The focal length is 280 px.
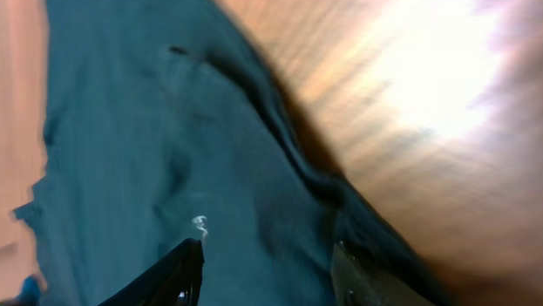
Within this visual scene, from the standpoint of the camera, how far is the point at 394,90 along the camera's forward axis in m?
0.078

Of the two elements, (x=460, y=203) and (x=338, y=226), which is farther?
(x=338, y=226)

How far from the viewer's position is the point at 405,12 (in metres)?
0.072

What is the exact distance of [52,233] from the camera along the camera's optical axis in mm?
418

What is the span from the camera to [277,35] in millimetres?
98

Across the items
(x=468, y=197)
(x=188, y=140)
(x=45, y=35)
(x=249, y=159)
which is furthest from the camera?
(x=45, y=35)

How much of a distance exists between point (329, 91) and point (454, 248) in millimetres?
57

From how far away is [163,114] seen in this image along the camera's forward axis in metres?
0.159

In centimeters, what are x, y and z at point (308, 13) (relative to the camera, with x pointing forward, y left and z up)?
(8.9, -1.2, 4.4)

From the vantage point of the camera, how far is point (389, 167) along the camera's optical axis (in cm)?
8.3

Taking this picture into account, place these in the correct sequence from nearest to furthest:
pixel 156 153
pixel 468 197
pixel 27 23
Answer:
pixel 468 197 → pixel 156 153 → pixel 27 23

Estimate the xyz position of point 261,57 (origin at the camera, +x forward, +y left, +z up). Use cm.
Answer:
(10.5, 0.4, 3.5)

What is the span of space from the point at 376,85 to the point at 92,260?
1.146 ft

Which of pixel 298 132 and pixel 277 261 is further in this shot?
pixel 277 261

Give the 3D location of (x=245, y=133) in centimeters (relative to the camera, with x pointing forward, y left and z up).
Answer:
(12.0, 1.1, 0.8)

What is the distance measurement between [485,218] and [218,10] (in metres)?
0.114

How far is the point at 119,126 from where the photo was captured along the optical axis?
0.665ft

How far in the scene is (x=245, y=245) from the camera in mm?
135

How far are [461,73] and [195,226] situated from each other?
0.142 metres

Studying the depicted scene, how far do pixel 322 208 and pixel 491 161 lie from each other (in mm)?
51

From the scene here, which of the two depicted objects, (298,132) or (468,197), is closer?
(468,197)

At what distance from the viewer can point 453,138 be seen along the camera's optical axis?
0.235 feet
